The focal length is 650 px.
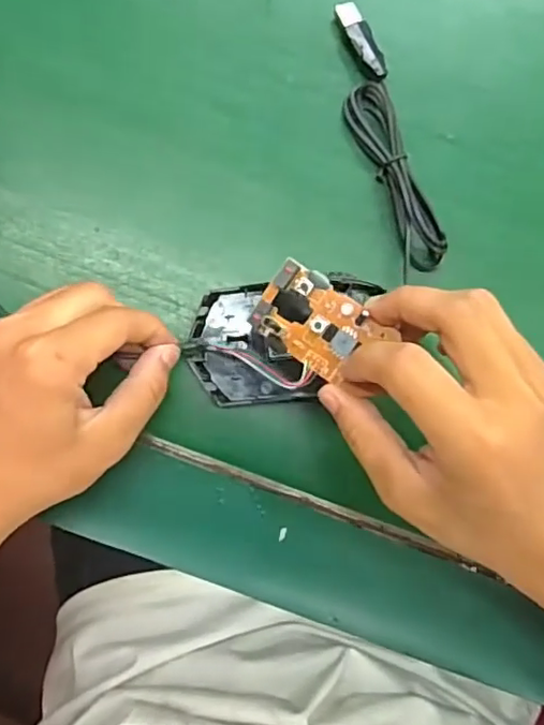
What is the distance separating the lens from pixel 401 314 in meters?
0.266

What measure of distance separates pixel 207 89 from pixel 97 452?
20.2 cm

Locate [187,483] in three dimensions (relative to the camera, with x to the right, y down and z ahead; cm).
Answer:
(-4.3, 6.2, 33.4)

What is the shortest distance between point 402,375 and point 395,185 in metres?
0.145

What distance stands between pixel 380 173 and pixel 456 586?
21.9 centimetres

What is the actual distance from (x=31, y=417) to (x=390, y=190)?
0.216 meters

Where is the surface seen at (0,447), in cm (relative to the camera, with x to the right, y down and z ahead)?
(-10.7, 3.4, 26.0)

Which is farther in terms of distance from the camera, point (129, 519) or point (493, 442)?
point (129, 519)

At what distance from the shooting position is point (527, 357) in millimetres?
252

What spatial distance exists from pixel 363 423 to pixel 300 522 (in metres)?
0.085

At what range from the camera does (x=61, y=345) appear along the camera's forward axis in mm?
263

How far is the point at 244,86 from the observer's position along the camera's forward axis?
1.154ft

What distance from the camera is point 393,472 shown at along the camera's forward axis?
0.269 meters

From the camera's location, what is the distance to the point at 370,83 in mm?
345

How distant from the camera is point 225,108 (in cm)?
35.0

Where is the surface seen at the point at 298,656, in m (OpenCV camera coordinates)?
(0.018, 0.199, 0.446)

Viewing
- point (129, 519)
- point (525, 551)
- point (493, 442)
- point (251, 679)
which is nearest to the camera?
point (493, 442)

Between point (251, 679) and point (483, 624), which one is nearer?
point (483, 624)

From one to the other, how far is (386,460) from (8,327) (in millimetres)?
166

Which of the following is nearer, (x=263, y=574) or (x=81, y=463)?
(x=81, y=463)

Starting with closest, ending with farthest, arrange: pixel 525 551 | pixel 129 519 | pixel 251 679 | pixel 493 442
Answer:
pixel 493 442 → pixel 525 551 → pixel 129 519 → pixel 251 679

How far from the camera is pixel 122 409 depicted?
0.292 metres

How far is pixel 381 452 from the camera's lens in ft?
0.892
